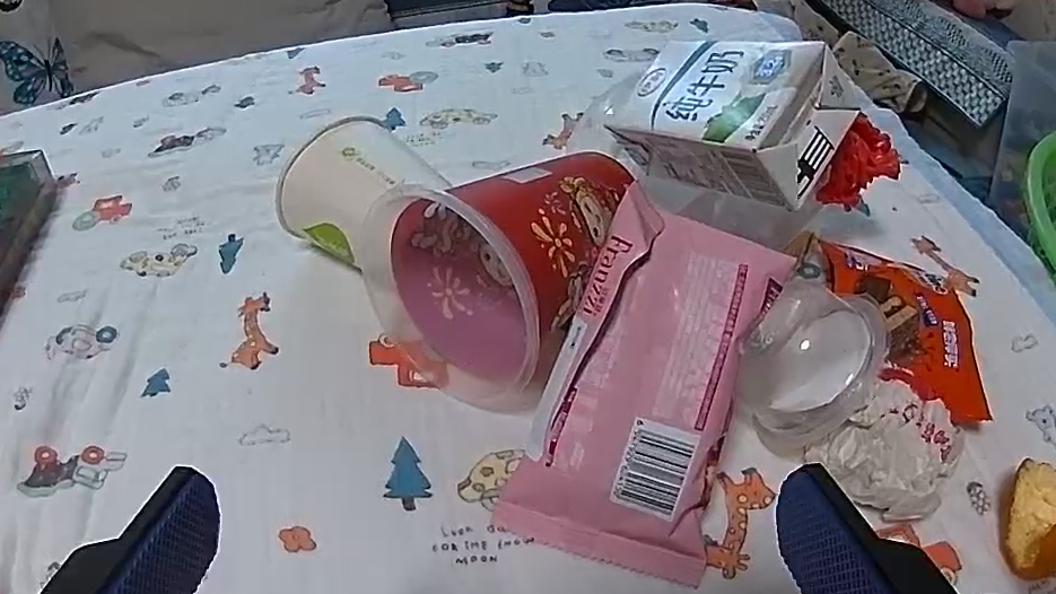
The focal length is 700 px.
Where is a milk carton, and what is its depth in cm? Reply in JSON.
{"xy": [732, 120], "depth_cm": 27.0}
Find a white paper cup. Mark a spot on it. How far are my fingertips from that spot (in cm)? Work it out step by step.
Where the fingertips would meet: pixel (489, 459), depth ≈ 13.1 cm
White paper cup: pixel (331, 188), depth ≈ 32.5 cm
Forward = object depth − fingertip depth = 32.5 − 13.1 = 19.4 cm
Right of the fingertips ≈ -7.6 cm
Down from the fingertips ≈ -7.8 cm
Distance = √(forward² + right² + down²) = √(19.4² + (-7.6)² + (-7.8)²) = 22.2 cm
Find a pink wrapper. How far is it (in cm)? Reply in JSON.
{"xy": [647, 391], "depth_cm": 22.3}
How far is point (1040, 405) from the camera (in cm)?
25.6
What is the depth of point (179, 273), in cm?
36.4
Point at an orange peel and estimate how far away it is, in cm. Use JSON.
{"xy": [1043, 521], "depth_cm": 19.2}
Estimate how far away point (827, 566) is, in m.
0.091
